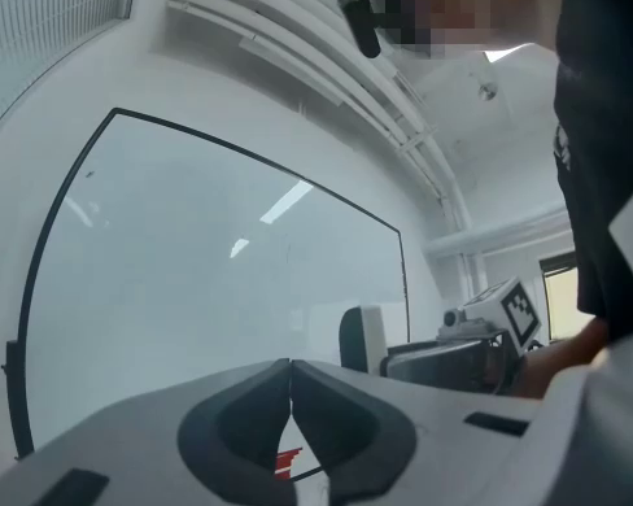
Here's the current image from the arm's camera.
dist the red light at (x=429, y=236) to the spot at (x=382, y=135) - No red light visible.
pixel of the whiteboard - (x=212, y=267)
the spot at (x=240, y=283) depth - 41.9 cm.
